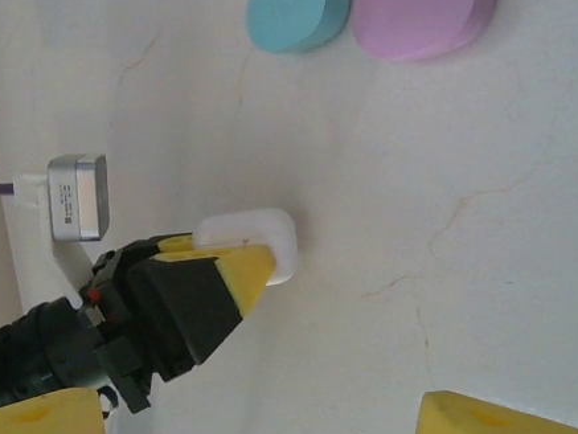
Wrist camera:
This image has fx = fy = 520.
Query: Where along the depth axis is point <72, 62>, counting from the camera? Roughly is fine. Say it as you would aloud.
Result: fifty-one centimetres
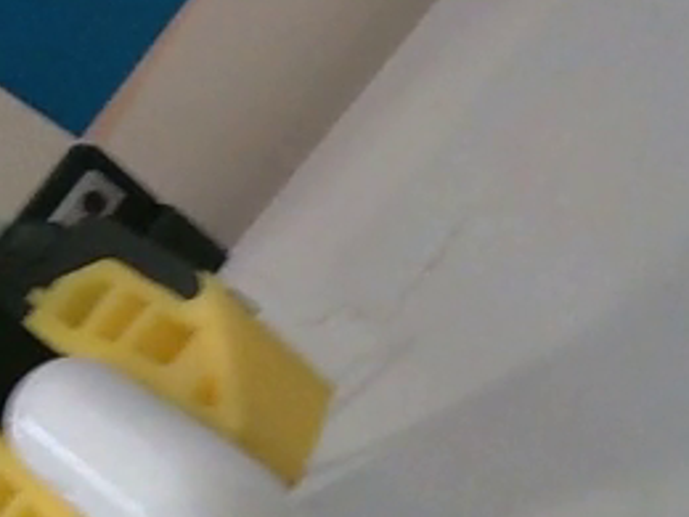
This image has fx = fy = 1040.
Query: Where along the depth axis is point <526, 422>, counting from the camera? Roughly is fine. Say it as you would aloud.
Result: fifty-one centimetres
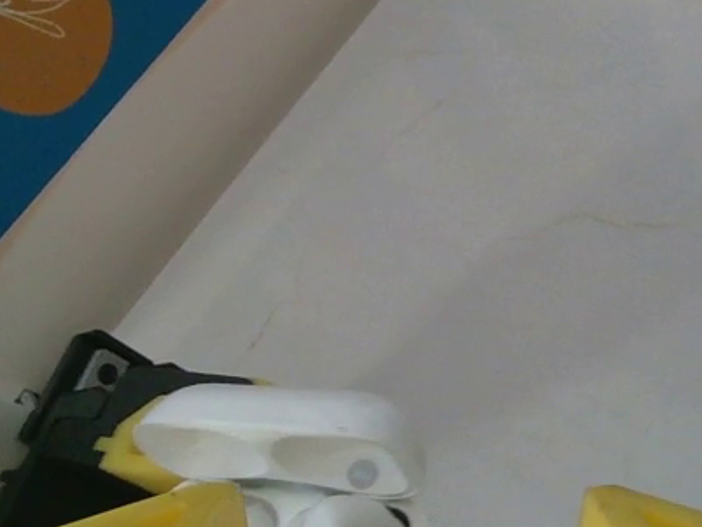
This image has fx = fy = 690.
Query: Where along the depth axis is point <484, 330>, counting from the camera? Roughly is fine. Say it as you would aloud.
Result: forty-eight centimetres
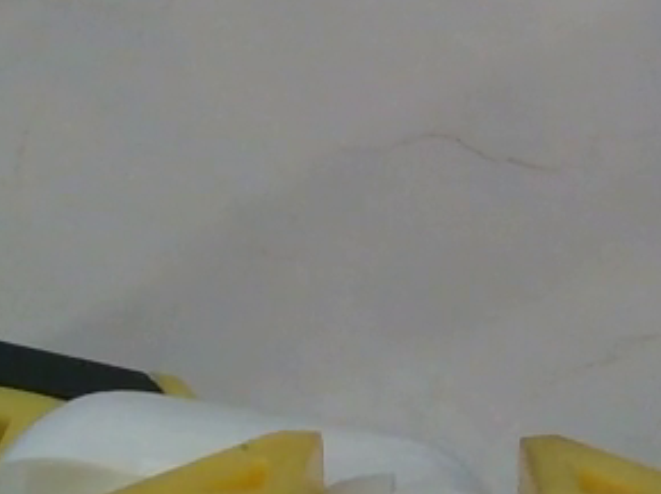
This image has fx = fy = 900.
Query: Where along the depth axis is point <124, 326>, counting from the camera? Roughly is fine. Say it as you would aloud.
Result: forty-seven centimetres
